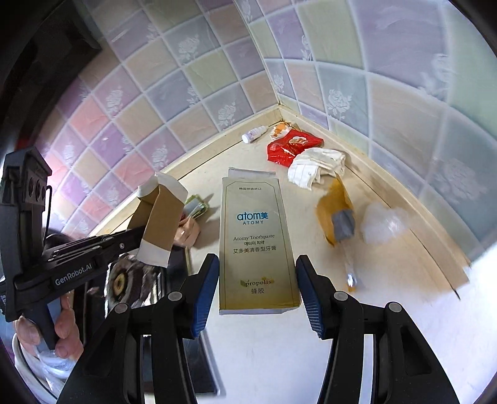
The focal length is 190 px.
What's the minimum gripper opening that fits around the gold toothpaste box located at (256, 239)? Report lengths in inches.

1.7 in

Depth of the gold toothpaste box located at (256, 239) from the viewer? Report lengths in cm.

11.8 cm

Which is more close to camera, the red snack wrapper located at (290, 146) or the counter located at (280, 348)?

the counter

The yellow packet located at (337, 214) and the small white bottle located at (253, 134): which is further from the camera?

the small white bottle

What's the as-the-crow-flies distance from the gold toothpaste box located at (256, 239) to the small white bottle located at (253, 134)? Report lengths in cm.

36.3 cm

